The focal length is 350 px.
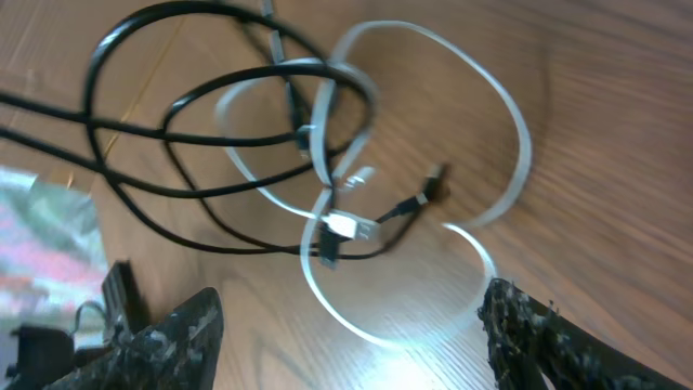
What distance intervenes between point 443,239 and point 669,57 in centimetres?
19.6

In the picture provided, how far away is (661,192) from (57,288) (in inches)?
49.43

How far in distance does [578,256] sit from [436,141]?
14.5 centimetres

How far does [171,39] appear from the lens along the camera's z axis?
80.2 cm

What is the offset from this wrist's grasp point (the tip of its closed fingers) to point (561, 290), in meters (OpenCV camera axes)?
(0.147, 0.031, 0.139)

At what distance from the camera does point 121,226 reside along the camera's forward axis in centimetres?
69.1

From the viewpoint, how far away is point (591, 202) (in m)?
0.238

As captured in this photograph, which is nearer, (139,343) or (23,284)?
(139,343)

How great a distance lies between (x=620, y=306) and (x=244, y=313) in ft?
1.175

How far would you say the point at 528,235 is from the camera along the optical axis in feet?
0.837

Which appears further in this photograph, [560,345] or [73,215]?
[73,215]

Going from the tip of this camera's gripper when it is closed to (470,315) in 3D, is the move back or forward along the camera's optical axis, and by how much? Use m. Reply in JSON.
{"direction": "forward", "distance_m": 0.169}

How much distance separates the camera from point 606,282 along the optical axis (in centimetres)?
22.1

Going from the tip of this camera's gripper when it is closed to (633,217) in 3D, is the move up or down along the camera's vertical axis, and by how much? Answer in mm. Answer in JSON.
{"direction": "up", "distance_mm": 20}

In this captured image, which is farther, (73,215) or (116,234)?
(73,215)

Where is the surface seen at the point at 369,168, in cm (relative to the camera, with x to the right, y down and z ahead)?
(2.7, -2.6, 36.0)

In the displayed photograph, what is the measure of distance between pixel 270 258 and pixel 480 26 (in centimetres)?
32.7

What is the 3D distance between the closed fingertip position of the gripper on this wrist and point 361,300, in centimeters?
23.8

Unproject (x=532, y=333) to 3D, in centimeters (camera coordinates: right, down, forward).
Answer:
(4.0, 3.0, 7.4)

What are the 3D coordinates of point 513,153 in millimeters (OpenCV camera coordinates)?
(135, -32, 277)

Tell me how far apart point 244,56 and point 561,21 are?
460 mm

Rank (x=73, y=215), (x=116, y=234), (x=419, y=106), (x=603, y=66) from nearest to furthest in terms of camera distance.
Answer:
(x=603, y=66) < (x=419, y=106) < (x=116, y=234) < (x=73, y=215)

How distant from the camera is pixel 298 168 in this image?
423 mm

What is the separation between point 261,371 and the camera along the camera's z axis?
0.373 metres

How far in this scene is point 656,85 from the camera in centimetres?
23.4

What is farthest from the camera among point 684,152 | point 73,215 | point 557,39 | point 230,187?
point 73,215

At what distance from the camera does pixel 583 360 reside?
6.2 centimetres
